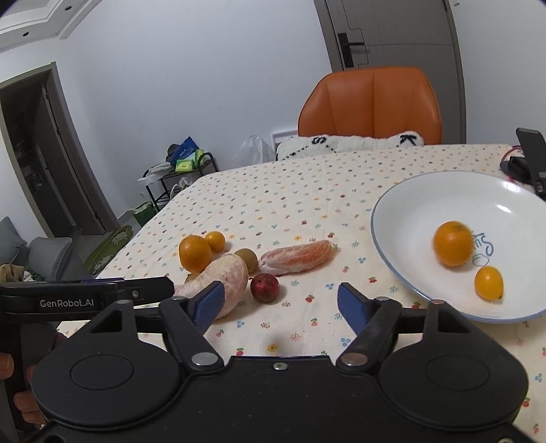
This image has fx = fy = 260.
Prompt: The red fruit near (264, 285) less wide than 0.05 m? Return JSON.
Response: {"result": true}

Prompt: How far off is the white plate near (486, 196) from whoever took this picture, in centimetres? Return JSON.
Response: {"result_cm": 21.6}

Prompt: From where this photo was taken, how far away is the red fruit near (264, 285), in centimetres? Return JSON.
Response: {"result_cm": 21.1}

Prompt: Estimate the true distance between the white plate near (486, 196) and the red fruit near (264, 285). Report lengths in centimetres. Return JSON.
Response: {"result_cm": 25.9}

